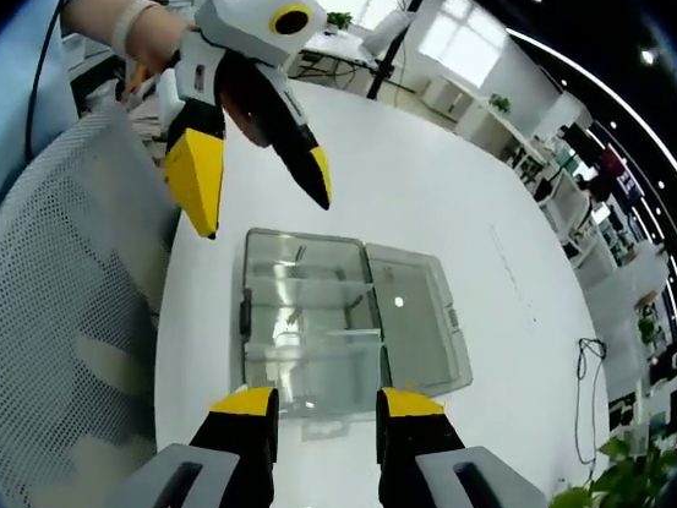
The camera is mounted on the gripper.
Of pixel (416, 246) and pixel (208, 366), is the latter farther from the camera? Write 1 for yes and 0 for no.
0

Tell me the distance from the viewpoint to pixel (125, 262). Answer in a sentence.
The distance from the camera to pixel (125, 262) is 19.2 cm.

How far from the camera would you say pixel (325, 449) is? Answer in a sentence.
Relative to the camera, pixel (325, 449) sits at a depth of 17.7 cm.

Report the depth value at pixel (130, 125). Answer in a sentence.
The image puts pixel (130, 125) at a depth of 15.9 cm.

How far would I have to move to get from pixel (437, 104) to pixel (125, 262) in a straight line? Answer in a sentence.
Measured in 3D, the distance from pixel (437, 104) to pixel (125, 262) is 489.3 cm.

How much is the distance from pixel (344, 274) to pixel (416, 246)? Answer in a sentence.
The direct distance between pixel (344, 274) and pixel (416, 246) works out to 14.0 cm.

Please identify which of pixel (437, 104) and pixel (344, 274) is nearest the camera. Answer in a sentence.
From the camera's viewpoint, the closer of pixel (437, 104) and pixel (344, 274) is pixel (344, 274).

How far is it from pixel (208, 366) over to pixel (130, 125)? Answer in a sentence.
A string stretched from pixel (208, 366) to pixel (130, 125) would measure 23.5 cm.

